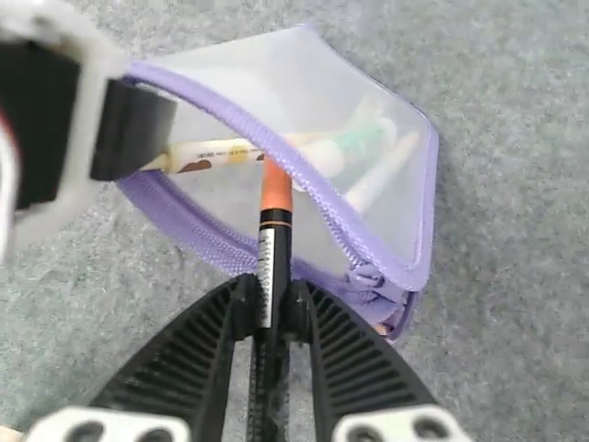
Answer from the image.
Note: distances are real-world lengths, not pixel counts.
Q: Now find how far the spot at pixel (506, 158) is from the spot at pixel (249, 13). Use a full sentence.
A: A string stretched from the spot at pixel (249, 13) to the spot at pixel (506, 158) would measure 8.5 inches.
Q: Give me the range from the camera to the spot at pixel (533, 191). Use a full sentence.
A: The spot at pixel (533, 191) is at a depth of 10.7 inches.
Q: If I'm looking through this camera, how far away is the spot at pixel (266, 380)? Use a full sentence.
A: The distance from the camera to the spot at pixel (266, 380) is 4.6 inches.
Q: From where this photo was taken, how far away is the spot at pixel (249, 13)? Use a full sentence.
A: The spot at pixel (249, 13) lies at roughly 12.5 inches from the camera.
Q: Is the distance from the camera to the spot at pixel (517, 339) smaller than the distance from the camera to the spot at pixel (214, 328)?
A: no
